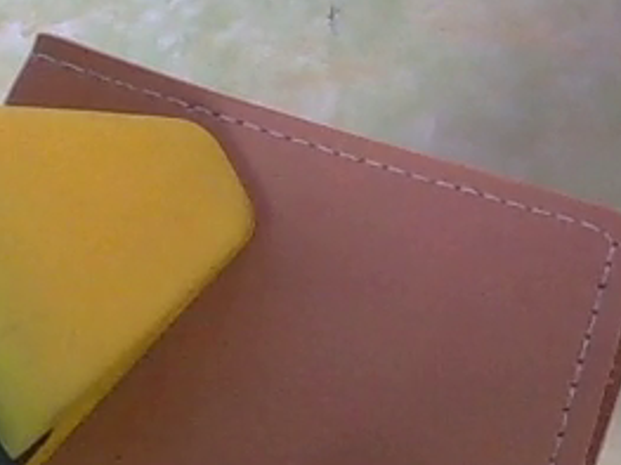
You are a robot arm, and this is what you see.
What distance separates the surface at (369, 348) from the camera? Somewhere near 10.7 cm.
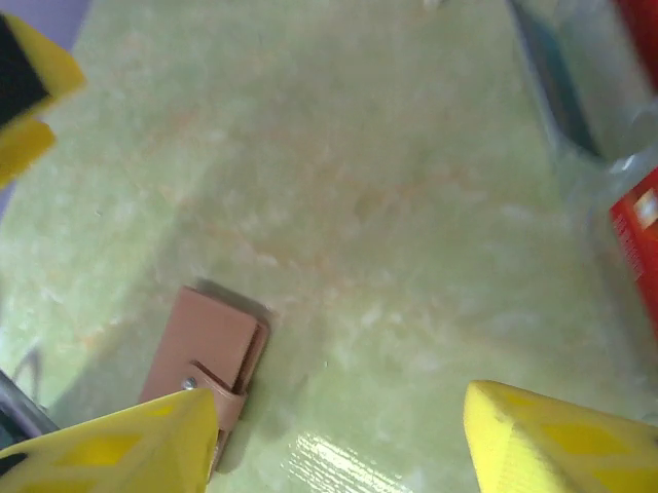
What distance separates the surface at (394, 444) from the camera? Somewhere near 20.2 cm.
